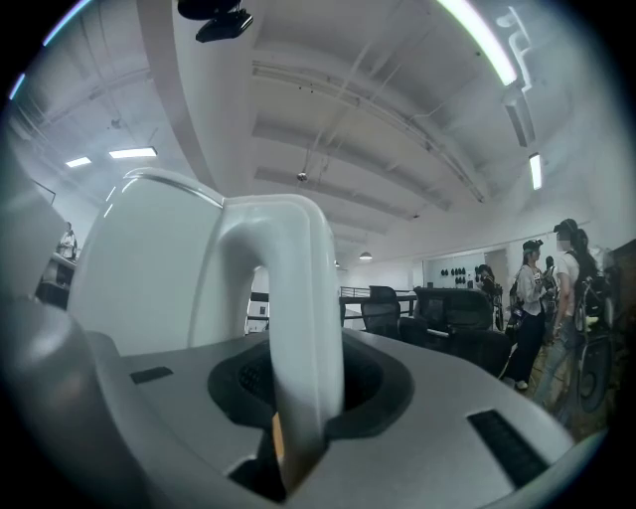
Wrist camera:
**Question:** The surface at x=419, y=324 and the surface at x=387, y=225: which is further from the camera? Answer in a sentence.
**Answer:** It's the surface at x=387, y=225.

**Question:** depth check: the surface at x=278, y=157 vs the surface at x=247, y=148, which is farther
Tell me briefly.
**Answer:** the surface at x=278, y=157

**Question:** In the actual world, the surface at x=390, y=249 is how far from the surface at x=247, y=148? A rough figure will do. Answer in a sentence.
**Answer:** My estimate is 18 ft.

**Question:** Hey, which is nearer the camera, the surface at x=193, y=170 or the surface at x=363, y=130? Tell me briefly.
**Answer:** The surface at x=193, y=170, I think.

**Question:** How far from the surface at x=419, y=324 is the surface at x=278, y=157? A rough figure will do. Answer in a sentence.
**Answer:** It comes to 12 ft.

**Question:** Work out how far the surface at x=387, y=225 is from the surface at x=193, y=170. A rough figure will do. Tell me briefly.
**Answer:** Roughly 20 ft in a straight line.

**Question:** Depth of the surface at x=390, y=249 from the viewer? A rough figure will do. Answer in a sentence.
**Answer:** It's roughly 18 ft from the lens.

